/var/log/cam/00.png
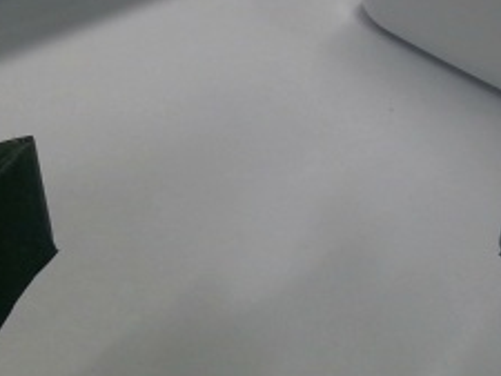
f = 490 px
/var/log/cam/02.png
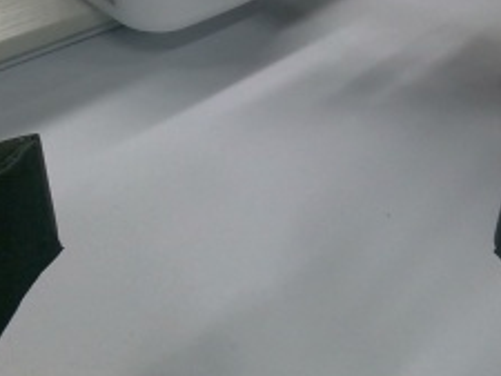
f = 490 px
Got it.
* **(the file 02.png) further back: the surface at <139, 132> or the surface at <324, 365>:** surface at <139, 132>
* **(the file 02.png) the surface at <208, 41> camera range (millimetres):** 249
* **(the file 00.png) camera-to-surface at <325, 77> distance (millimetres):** 208
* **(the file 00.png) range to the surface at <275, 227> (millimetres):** 159
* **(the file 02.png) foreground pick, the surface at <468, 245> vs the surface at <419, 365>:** surface at <419, 365>
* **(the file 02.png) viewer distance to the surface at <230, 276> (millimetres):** 164
